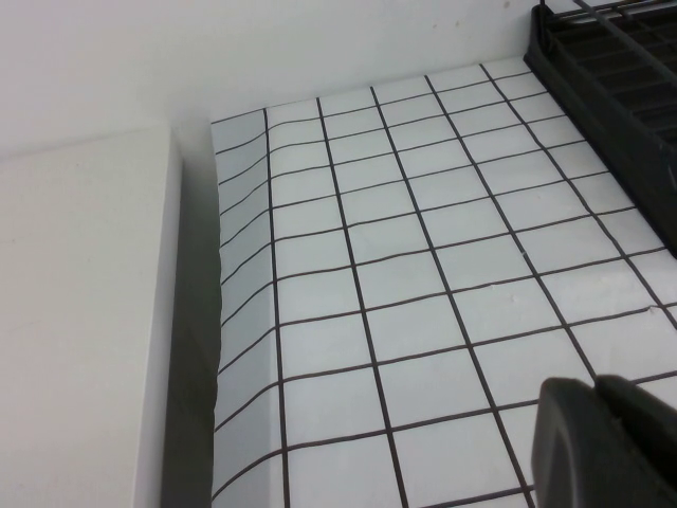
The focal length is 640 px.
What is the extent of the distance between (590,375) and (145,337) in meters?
0.240

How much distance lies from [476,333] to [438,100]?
0.268 m

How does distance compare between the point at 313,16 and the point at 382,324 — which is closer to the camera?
the point at 382,324

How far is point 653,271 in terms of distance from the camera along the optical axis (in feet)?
1.154

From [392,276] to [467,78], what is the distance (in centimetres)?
25.9

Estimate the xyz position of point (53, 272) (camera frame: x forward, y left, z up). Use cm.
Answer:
(43.1, 19.1, -0.9)

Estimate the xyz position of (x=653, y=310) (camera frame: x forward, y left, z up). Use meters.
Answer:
(0.331, -0.159, -0.026)

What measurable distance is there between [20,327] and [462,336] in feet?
0.864

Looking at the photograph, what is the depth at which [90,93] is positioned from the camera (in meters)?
0.544

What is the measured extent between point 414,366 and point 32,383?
20.8 centimetres

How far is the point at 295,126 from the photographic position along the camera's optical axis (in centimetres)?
54.4

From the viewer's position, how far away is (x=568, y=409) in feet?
0.323

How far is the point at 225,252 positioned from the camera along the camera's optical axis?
1.445ft

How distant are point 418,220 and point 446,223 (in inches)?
0.75

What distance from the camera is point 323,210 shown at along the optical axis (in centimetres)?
44.4

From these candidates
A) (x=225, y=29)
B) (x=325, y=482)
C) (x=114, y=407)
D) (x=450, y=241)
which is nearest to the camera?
(x=325, y=482)

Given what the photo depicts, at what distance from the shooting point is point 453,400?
30.9 cm

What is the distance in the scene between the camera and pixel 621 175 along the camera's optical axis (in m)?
0.413

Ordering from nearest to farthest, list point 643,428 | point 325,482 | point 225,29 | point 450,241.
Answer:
point 643,428, point 325,482, point 450,241, point 225,29

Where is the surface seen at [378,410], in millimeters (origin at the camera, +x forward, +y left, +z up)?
(311, -18, -73)

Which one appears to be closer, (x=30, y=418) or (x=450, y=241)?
(x=30, y=418)

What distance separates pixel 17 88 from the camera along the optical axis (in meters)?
0.530
